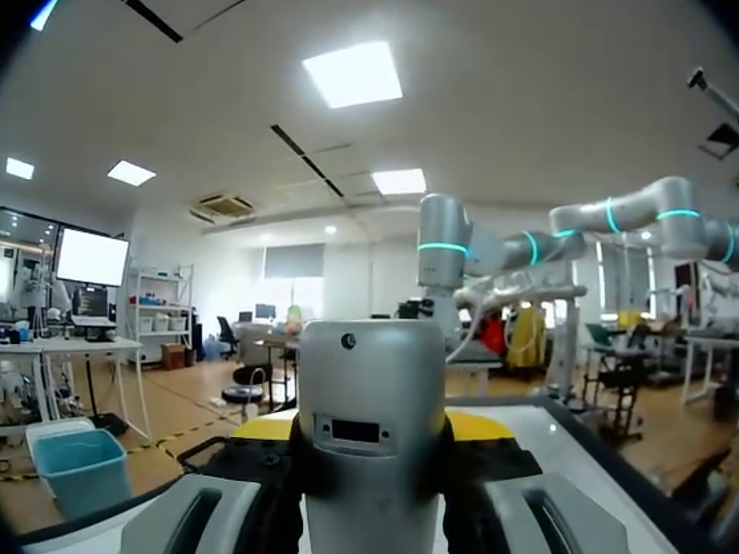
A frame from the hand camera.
deeper of the point at (318, 184) and the point at (406, 126) - The point at (318, 184)
lens-to-point at (612, 277) distance - 12.8 feet
est. distance the point at (406, 126) to the point at (326, 251) - 11.5 feet
the point at (570, 310) compared to the point at (499, 141), nearer - The point at (570, 310)
deeper object, the point at (326, 251) vs the point at (503, 186) - The point at (326, 251)
spatial distance the point at (503, 186) to the point at (318, 184) - 7.8 feet
direct distance the point at (612, 277)–the point at (570, 310) - 12.1 feet
